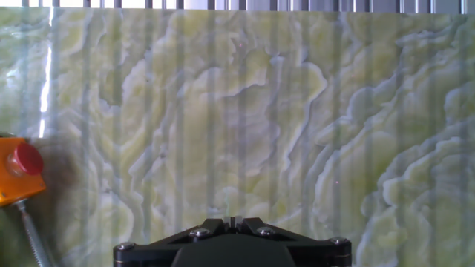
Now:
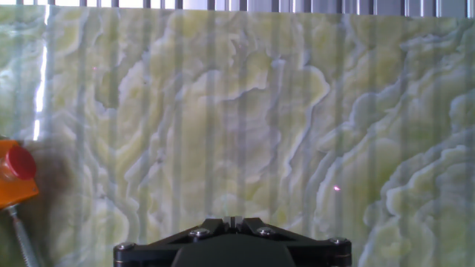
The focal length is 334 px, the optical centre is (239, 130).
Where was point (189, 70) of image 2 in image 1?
[190, 68]
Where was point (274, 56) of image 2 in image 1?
[273, 54]
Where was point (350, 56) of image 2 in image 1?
[347, 53]
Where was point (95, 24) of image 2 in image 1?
[98, 24]
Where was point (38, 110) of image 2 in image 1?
[43, 109]
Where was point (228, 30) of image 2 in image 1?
[227, 28]
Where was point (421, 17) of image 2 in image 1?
[416, 14]
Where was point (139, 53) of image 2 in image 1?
[141, 51]
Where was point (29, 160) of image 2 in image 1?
[36, 156]
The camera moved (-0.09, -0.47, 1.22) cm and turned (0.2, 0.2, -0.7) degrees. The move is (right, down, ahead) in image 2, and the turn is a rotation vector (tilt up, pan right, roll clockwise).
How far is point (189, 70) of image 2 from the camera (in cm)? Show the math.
Same point in image 1: (190, 68)
Lens distortion: small
With the camera's turn undone = (190, 68) rotated by (-0.2, -0.2, 0.7) degrees = (190, 69)
Disparity in x = 190 - 189 = 1 px, too small to triangulate
Depth ≈ 40.3 cm
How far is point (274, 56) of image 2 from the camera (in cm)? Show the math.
Same point in image 1: (273, 54)
Lens distortion: small
With the camera's turn undone = (273, 54) rotated by (-0.2, -0.2, 0.7) degrees = (273, 56)
Disparity in x = 273 - 274 = -1 px, too small to triangulate
Depth ≈ 40.2 cm
